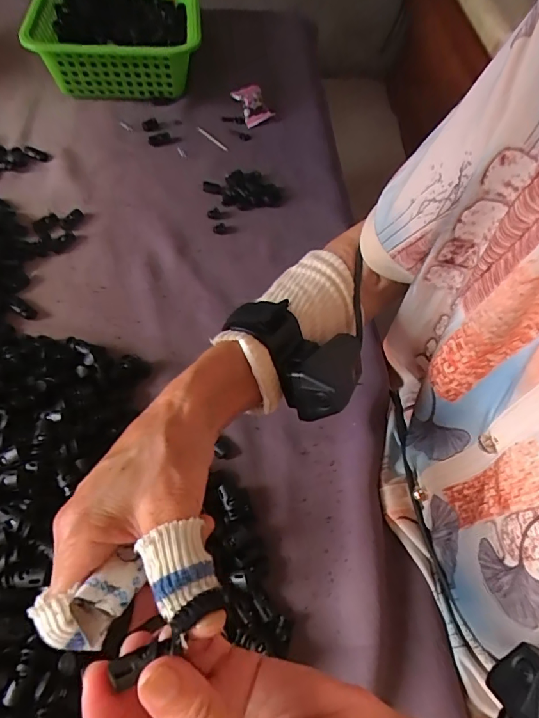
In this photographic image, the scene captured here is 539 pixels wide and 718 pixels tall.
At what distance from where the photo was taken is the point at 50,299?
1.422 feet

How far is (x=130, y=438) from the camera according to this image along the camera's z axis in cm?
21.5

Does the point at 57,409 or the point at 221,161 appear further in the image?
the point at 221,161

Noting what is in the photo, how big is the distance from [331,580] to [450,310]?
21.5 cm

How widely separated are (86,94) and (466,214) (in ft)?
1.874

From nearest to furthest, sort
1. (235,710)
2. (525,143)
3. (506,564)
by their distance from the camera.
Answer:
(235,710), (525,143), (506,564)

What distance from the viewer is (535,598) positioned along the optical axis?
0.224 meters

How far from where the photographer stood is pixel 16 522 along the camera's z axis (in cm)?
28.2

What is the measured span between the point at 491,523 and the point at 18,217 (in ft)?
1.706

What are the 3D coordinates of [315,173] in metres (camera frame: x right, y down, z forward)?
(0.061, -0.244, 0.579)

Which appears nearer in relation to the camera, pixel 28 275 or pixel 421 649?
pixel 421 649

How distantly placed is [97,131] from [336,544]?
1.852ft

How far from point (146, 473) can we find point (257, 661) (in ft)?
0.341

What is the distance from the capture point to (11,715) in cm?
24.7

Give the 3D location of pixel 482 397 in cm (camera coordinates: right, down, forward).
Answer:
(13.5, 2.4, 27.8)

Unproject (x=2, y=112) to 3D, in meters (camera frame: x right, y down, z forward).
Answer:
(-0.377, -0.348, 0.620)

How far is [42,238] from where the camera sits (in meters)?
0.467

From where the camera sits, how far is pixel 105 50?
0.523 meters

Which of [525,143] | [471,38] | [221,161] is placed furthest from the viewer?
[471,38]

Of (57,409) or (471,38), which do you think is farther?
(471,38)

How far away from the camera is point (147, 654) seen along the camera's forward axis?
0.560 feet

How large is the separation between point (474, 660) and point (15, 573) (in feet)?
0.999

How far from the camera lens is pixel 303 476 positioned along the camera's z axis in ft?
1.181
